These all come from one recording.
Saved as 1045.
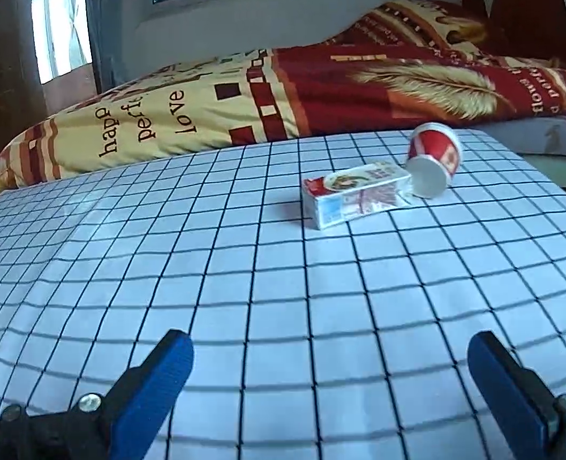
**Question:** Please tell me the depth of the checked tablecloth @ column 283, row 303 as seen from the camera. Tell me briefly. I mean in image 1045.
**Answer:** It's about 24.7 cm away.

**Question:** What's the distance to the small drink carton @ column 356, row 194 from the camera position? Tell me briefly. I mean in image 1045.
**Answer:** The small drink carton @ column 356, row 194 sits about 31.2 cm away.

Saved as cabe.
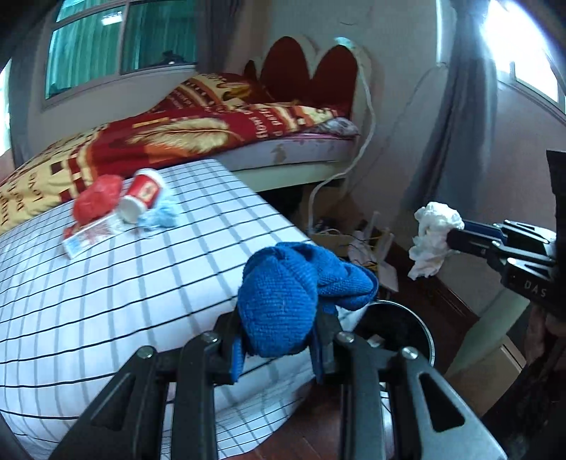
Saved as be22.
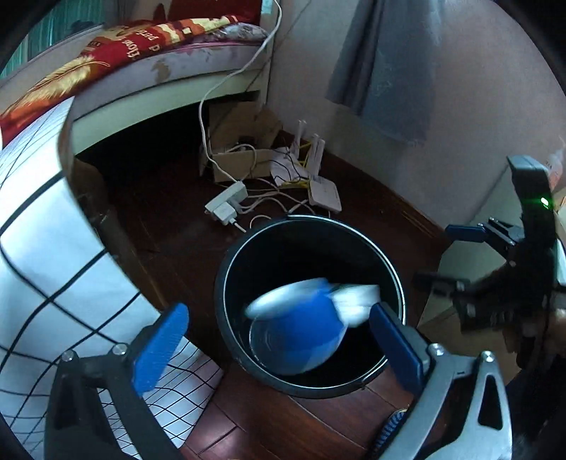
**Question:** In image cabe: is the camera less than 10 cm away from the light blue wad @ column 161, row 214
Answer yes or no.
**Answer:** No.

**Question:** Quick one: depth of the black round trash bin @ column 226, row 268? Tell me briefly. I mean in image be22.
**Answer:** It's roughly 24.9 cm from the lens.

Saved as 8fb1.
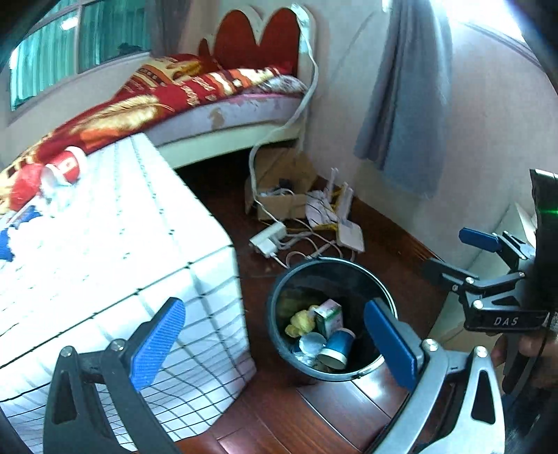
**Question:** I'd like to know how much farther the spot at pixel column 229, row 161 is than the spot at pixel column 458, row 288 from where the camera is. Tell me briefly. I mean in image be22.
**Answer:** Around 53.9 cm deeper.

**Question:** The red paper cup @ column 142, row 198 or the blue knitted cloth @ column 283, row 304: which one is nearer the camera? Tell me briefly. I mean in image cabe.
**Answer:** That's the blue knitted cloth.

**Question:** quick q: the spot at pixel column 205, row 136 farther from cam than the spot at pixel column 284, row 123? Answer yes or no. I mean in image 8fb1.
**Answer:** No.

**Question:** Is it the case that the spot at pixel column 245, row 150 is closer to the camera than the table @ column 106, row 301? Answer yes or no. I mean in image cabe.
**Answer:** No.

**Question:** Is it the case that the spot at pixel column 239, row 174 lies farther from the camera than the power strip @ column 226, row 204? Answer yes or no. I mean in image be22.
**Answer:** Yes.

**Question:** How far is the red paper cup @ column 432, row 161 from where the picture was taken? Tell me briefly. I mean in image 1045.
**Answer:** Maybe 31.2 cm.

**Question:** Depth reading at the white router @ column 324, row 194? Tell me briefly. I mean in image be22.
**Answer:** I'd estimate 66.9 cm.

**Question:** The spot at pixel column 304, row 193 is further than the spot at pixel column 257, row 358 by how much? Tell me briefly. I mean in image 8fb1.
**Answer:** It's 35.8 cm farther away.

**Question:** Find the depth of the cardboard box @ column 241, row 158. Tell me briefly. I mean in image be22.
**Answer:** Roughly 66.3 cm from the viewpoint.

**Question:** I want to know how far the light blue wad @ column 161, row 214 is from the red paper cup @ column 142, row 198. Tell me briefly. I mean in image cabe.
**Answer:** Around 4.9 cm.

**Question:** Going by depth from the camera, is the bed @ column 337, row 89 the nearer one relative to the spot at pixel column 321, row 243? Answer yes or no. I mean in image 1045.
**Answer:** No.

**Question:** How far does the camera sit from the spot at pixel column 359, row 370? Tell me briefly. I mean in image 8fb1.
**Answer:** Roughly 25.6 cm from the viewpoint.

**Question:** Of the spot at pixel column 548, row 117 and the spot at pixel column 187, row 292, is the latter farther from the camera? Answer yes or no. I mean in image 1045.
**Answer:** No.

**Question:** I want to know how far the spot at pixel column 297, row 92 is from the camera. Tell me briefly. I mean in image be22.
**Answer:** Roughly 70.2 cm from the viewpoint.

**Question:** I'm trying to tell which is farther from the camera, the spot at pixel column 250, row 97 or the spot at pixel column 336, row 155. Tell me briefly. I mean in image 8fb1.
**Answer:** The spot at pixel column 336, row 155 is farther.

